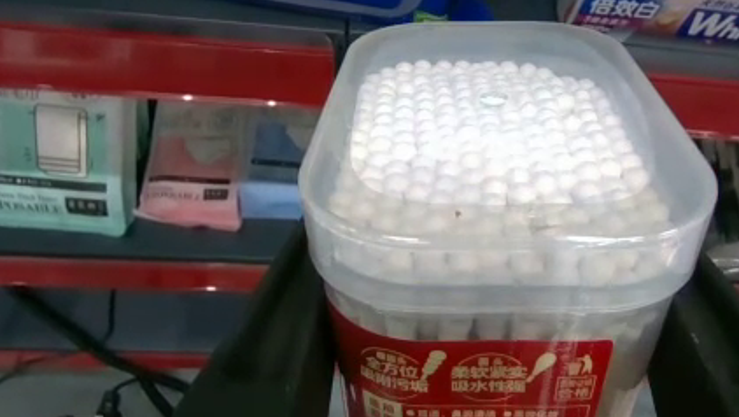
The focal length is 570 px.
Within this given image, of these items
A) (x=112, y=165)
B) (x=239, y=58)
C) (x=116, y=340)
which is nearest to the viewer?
(x=239, y=58)

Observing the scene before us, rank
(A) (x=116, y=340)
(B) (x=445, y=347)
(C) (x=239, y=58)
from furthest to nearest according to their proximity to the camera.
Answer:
(A) (x=116, y=340) > (C) (x=239, y=58) > (B) (x=445, y=347)

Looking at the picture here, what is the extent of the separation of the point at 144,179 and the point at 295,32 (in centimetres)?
47.0

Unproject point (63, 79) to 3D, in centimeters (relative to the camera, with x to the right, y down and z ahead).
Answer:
(-17.3, -7.3, 35.1)

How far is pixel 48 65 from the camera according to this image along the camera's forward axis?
1.134 feet

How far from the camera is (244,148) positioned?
29.24 inches

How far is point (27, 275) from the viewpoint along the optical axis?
739 mm

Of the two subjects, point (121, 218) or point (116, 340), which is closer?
point (121, 218)

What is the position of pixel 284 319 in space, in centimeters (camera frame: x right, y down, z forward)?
(-1.4, 1.8, 9.4)

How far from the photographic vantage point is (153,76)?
0.348 m

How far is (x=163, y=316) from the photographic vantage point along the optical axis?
111.8 cm

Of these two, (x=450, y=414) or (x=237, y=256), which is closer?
(x=450, y=414)

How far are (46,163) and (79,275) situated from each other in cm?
14.0

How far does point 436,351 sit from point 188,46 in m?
0.290

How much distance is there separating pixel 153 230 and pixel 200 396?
2.261 ft

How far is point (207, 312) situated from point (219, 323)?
3.1 cm

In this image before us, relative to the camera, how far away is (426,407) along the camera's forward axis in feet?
0.324

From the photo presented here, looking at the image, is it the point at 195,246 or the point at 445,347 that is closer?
the point at 445,347

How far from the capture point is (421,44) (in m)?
0.126

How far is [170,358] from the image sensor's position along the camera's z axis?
1.103 m

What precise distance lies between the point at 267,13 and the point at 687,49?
25.3 cm

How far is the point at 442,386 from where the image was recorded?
96 millimetres

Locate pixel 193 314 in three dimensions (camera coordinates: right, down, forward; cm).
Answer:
(-33.1, 20.3, 111.9)
